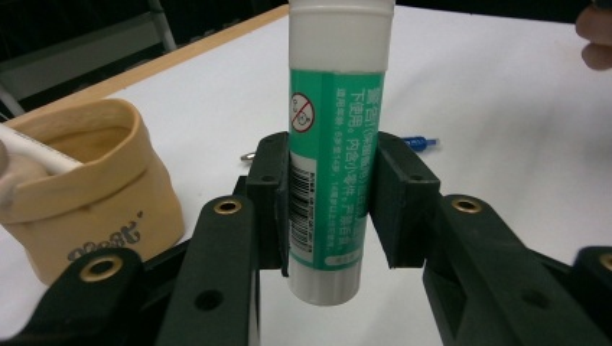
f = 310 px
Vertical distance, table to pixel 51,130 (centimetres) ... 7
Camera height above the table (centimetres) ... 16
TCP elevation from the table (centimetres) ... 8
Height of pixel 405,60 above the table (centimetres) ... 0
